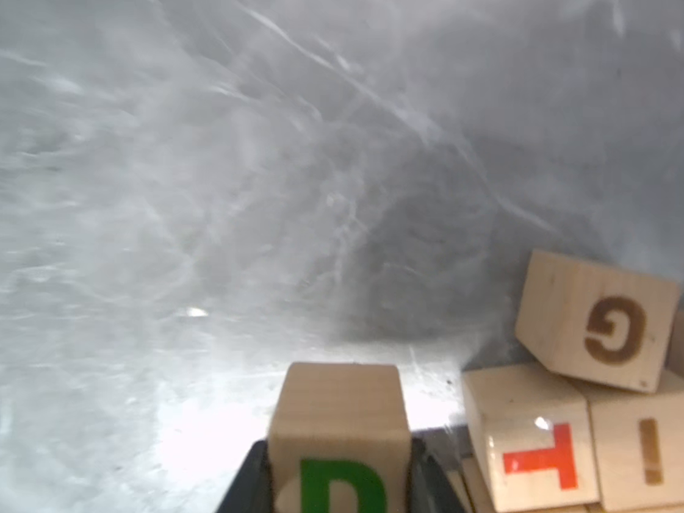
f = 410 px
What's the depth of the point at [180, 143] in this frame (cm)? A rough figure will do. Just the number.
15
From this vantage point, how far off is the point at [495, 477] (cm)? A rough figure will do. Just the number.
12
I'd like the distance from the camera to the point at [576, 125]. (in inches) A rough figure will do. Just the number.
6
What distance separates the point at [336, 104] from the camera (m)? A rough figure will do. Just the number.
0.14
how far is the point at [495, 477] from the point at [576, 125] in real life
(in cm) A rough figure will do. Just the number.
11
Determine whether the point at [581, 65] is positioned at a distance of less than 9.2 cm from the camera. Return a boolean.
false
